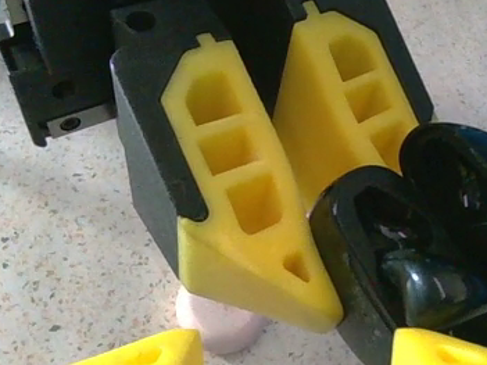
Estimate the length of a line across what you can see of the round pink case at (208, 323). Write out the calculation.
Physical size ≈ 4.6 cm
Endpoints: (175, 311), (255, 341)
Size in pixels = √((255 − 175)² + (341 − 311)²) = 85 px
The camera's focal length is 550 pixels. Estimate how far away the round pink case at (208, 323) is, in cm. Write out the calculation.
Depth = focal length × physical size ÷ size in pixels = 550 × 4.6 ÷ 85 = 29.8 cm
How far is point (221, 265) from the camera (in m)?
0.10
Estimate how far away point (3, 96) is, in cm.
37.2
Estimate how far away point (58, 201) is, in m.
0.33
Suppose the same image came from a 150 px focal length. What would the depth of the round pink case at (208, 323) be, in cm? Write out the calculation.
Depth = focal length × physical size ÷ size in pixels = 150 × 4.6 ÷ 85 = 8.1 cm
